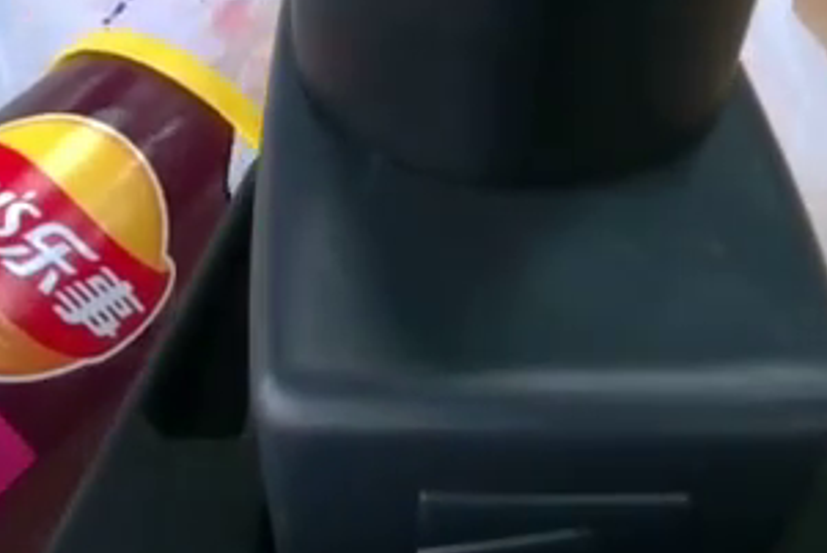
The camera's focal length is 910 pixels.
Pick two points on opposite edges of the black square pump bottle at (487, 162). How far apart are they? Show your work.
Physical size ≈ 3.9 cm
Edges: (262, 162), (781, 162)
Apparent size = 781 − 262 = 519 px
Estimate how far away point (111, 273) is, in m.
0.157
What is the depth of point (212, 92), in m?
0.182
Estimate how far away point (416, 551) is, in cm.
6.4
